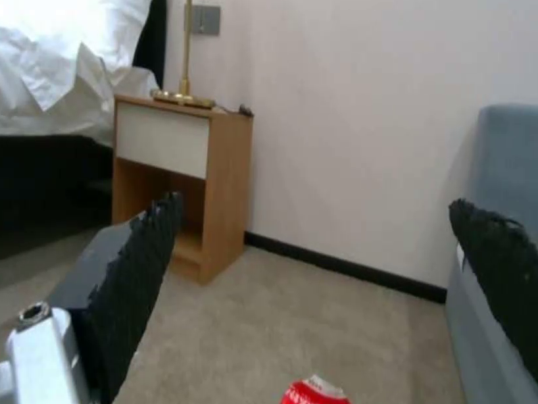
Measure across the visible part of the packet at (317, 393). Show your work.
Actual size ≈ 13.9 cm
Edges: (284, 393), (345, 394)
Size in the image = sqrt((345 - 284)^2 + (394 - 393)^2) = 61 px
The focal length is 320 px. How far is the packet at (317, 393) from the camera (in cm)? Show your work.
Depth = focal length * actual size / size in the image = 320 * 13.9 / 61 = 72.9 cm
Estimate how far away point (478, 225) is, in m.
0.108
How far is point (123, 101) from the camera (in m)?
1.094
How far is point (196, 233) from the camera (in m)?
1.270
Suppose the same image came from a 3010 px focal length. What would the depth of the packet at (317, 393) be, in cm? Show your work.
Depth = focal length * actual size / size in the image = 3010 * 13.9 / 61 = 685.9 cm
